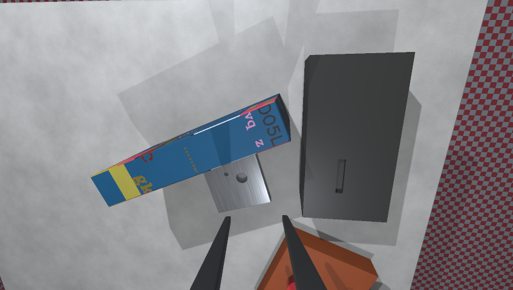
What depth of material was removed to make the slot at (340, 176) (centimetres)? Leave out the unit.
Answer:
0.4
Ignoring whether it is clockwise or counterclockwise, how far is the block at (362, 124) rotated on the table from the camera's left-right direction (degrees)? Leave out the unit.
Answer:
89
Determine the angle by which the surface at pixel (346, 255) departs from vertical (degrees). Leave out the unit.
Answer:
0
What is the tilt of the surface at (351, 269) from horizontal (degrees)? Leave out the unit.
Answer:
1
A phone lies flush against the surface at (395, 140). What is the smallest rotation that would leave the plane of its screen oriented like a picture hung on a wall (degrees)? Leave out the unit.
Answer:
90
